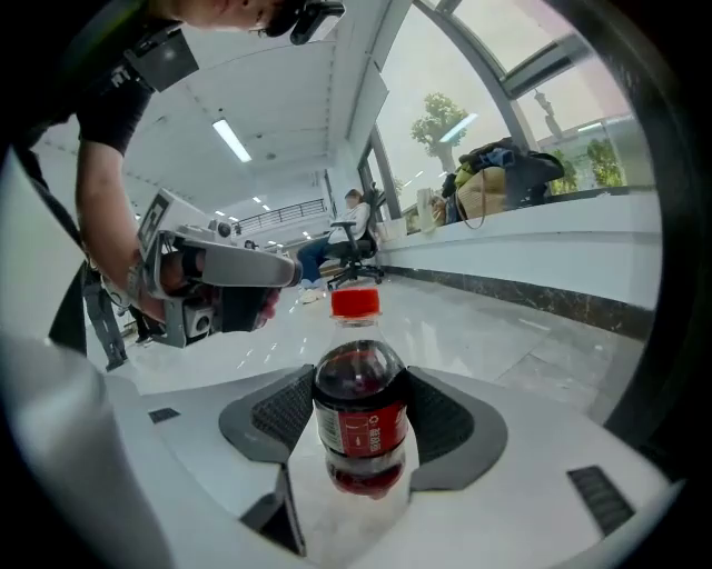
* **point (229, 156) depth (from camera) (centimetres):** 214
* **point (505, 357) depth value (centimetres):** 35
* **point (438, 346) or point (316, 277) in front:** point (438, 346)
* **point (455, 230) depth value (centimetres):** 82
